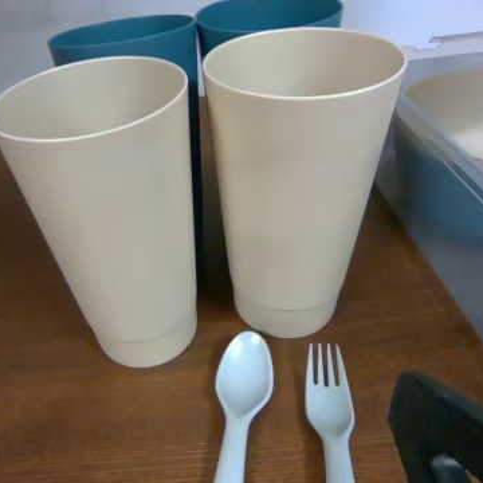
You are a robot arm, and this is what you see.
The forward distance from the fingertips along the gripper's pointing direction to the white plastic spoon is 12.6 centimeters.
Straight-line range from the fingertips to the white plastic fork: 17.8 centimeters.
To bring the tool in line with the white plastic spoon, nudge it right.
